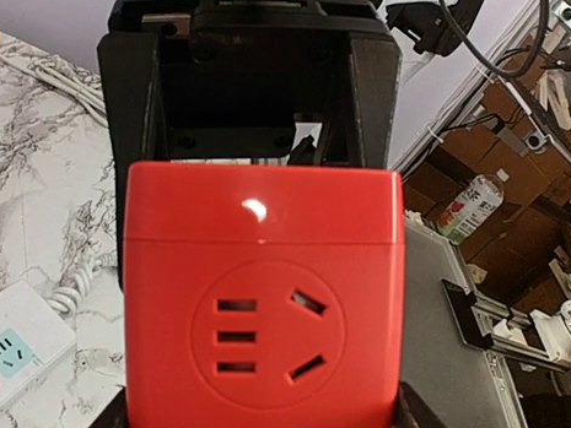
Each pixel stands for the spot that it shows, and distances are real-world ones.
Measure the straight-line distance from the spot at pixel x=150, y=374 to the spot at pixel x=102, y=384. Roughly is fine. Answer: 0.31 m.
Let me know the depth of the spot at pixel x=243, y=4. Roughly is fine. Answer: 0.13 m.
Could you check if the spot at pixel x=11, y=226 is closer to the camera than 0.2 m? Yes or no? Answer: No.
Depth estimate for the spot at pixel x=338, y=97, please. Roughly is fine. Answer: 0.14 m.
